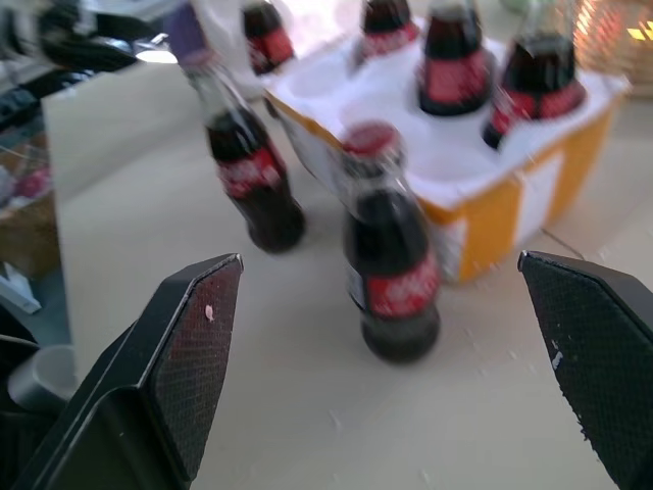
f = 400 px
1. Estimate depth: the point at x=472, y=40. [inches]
approximately 12in
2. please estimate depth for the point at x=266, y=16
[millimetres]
approximately 489mm
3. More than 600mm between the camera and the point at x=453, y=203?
nope
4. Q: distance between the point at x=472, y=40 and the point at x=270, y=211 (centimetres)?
approximately 20cm
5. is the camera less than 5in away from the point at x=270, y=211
nope
